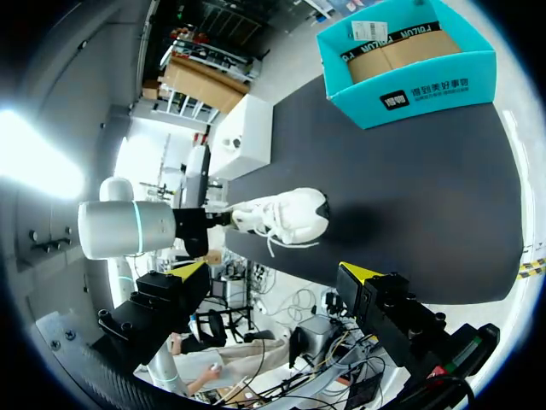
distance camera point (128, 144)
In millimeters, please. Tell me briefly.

The range from the camera to point (128, 144) is 3673 mm.

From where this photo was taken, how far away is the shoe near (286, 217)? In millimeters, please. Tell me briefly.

In this image, the depth of the shoe near (286, 217) is roughly 313 mm.

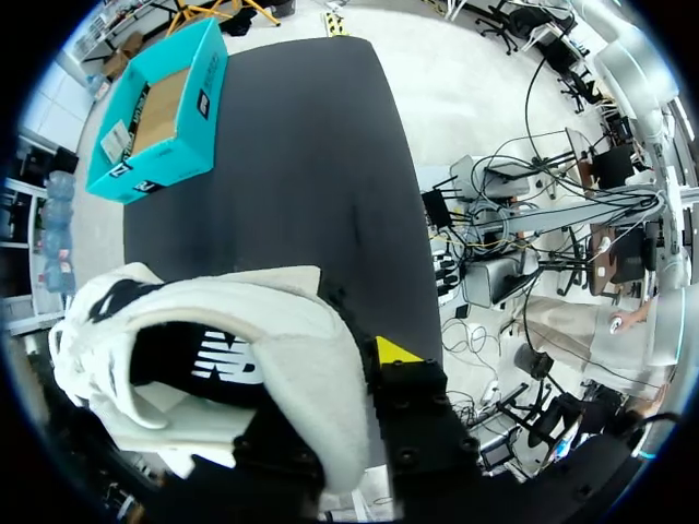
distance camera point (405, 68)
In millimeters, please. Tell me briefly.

The range from the camera to point (405, 68) is 1267 mm.

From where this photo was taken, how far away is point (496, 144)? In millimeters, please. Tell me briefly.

In this image, the depth of point (496, 144) is roughly 1359 mm.

